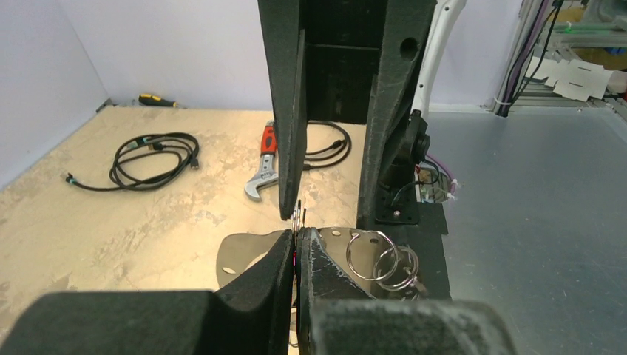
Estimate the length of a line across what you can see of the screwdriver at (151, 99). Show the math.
Physical span ≈ 9.6 cm
Edges: (138, 99), (174, 101)
Span in the image = √((174 - 138)² + (101 - 99)²) = 36 px
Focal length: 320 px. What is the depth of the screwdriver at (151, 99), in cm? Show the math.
Distance = focal length · physical span / span in the image = 320 · 9.6 / 36 = 85.3 cm
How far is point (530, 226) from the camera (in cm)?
49.1
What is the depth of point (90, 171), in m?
0.65
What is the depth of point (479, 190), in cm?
55.3
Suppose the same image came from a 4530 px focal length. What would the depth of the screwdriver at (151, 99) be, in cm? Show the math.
Distance = focal length · physical span / span in the image = 4530 · 9.6 / 36 = 1208.0 cm
